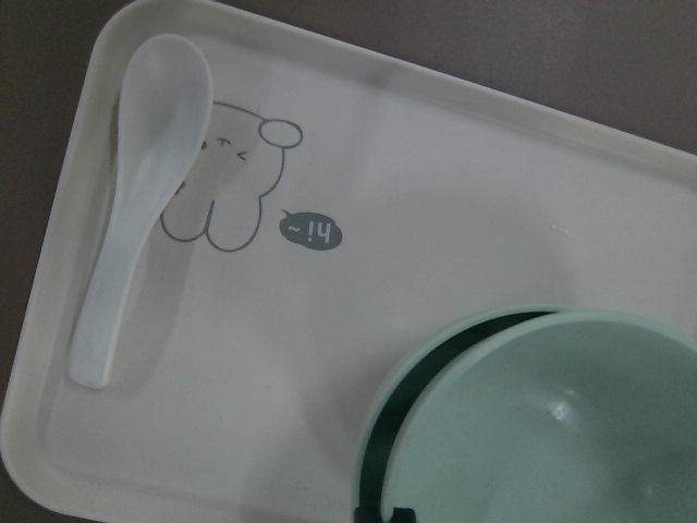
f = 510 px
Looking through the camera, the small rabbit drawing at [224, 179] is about 22.1 cm away.
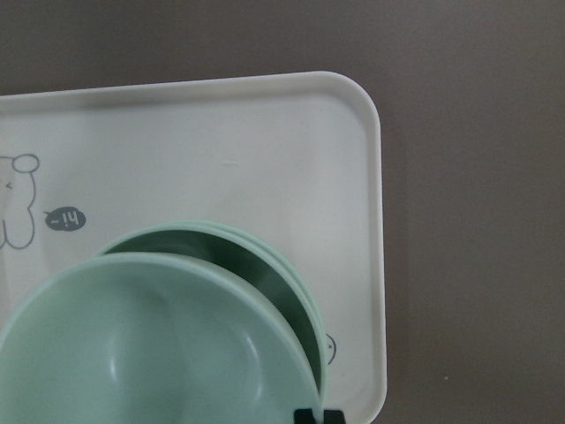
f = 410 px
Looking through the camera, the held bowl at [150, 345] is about 20.7 cm away.
